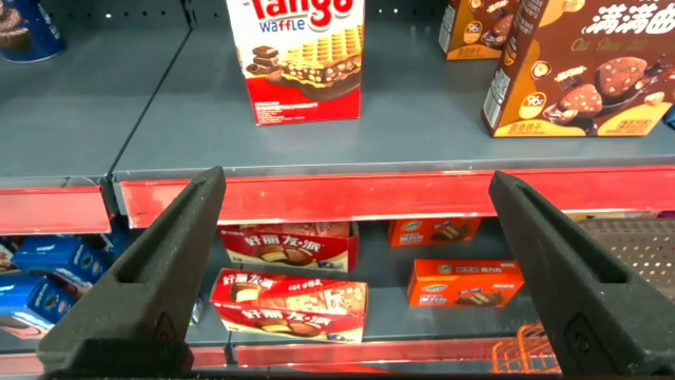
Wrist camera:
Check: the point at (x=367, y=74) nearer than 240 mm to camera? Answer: Nope
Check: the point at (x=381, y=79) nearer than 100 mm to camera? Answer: Nope
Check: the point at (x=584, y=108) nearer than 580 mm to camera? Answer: Yep
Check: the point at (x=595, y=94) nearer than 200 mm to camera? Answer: Nope
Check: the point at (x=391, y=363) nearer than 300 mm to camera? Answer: Nope
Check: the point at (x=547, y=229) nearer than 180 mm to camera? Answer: Yep
